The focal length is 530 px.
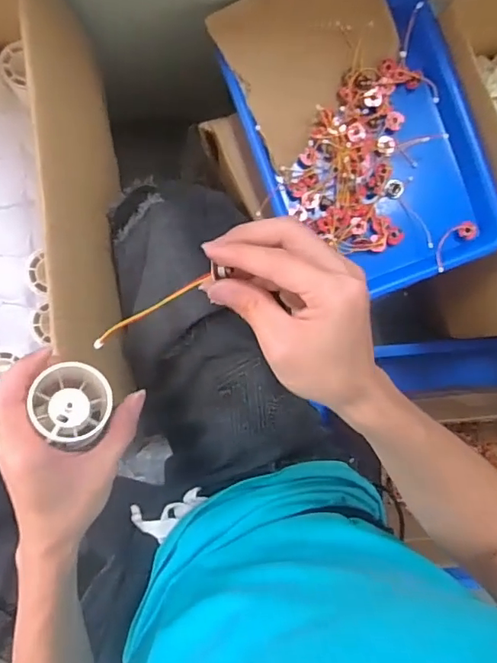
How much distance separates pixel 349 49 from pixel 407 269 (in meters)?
0.256

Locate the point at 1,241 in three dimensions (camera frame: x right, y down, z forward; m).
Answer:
(-0.293, -0.107, 0.626)

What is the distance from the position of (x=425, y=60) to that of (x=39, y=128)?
0.431 metres

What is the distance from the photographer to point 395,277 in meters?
0.634

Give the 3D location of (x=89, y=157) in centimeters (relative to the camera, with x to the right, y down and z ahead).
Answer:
(-16.2, -17.8, 53.7)

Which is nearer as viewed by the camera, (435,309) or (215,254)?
(215,254)

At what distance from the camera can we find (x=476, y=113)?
59.9 cm

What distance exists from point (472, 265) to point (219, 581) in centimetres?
51.0

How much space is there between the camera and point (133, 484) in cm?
63.9

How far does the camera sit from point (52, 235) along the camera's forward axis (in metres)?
0.454

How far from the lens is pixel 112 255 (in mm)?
572

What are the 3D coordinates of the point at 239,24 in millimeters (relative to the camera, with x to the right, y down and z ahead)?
(-9, -330, 565)

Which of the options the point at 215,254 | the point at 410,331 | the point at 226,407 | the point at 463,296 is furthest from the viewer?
the point at 410,331

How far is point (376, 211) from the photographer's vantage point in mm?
606

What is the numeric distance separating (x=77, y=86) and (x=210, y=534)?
1.489 ft

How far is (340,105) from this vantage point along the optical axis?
59.9 centimetres

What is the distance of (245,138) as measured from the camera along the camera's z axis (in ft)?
1.897

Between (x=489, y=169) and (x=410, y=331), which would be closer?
(x=489, y=169)

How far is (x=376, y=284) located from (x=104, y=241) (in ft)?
1.063

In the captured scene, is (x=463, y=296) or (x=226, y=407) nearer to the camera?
(x=226, y=407)

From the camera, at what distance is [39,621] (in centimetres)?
37.4

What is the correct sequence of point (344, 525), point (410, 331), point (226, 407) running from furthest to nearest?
point (410, 331) > point (226, 407) > point (344, 525)

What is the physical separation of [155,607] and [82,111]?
468 mm
